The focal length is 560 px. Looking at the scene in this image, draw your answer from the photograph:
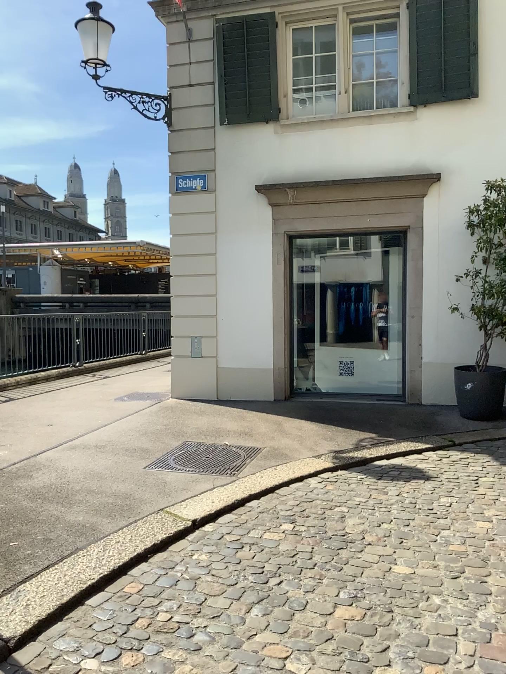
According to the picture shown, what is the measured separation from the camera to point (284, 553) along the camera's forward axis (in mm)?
3197

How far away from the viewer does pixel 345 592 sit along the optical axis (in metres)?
2.74

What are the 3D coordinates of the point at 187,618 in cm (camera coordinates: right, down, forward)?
(-31, 131, 259)

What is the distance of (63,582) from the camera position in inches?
115

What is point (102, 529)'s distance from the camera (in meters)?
3.44

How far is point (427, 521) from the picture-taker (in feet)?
11.5

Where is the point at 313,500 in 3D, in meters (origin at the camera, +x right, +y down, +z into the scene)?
(0.42, 1.18, 4.01)

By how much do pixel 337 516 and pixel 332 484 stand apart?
0.63 meters

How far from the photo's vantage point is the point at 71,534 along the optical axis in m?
3.36

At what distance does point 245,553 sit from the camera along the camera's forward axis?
322cm

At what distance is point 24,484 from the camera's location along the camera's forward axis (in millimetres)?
4070

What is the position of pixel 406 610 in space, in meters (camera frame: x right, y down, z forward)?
(0.69, 1.25, 2.55)

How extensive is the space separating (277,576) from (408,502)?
130 centimetres

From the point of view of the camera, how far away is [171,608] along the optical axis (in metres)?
2.68
